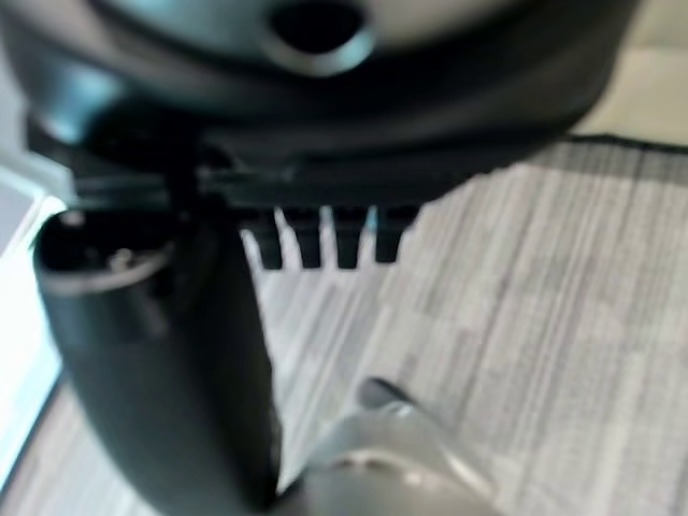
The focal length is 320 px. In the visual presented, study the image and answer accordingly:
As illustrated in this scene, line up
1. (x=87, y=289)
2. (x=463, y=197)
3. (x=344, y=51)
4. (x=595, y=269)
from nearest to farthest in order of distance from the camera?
(x=344, y=51) → (x=87, y=289) → (x=595, y=269) → (x=463, y=197)

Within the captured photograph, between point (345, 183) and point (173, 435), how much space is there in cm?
7.9

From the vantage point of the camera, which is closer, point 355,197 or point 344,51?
point 344,51

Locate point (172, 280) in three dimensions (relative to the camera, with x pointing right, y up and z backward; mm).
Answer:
(-37, -2, -70)

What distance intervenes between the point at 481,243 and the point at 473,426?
0.314 metres

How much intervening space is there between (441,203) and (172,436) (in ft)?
2.155

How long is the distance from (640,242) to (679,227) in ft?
0.184

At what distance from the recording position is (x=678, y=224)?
0.486 meters

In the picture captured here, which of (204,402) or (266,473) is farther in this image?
(266,473)

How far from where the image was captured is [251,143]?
0.054 m

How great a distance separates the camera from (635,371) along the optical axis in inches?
17.80

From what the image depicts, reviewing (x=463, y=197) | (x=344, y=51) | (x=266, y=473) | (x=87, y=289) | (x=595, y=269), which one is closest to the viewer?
(x=344, y=51)

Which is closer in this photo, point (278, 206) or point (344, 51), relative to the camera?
point (344, 51)

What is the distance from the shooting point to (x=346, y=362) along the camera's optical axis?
2.076ft

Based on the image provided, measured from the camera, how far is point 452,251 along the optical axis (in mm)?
623

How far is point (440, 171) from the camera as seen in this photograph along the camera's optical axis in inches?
2.40

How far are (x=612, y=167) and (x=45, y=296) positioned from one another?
2.404 ft

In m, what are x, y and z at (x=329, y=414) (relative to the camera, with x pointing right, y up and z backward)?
(-0.026, -0.274, -0.611)

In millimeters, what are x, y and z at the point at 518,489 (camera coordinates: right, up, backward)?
(250, -315, -462)

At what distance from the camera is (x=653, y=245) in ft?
1.611

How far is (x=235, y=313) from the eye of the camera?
89 millimetres

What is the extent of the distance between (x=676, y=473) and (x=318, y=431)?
0.516 m

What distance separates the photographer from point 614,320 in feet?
1.580
